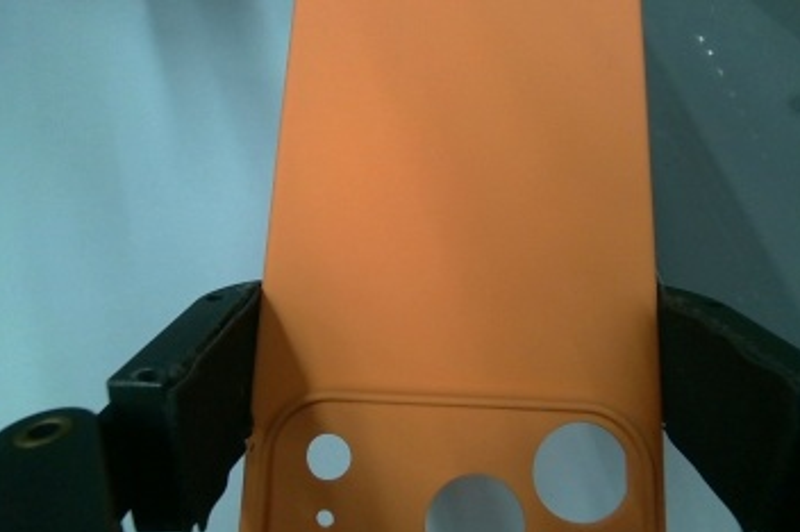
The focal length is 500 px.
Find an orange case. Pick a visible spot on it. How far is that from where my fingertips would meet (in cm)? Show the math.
Where the fingertips would meet: pixel (442, 301), depth ≈ 11.2 cm
Orange case: pixel (460, 308), depth ≈ 8.1 cm
Forward = object depth - fingertip depth = 8.1 - 11.2 = -3.1 cm
Right of the fingertips ≈ 0.0 cm
Down from the fingertips ≈ -0.1 cm
Straight-line distance = √(forward² + right² + down²) = √((-3.1)² + 0.0² + (-0.1)²) = 3.1 cm
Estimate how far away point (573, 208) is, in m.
0.084
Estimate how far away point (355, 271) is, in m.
0.082
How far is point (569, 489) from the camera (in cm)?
15.5
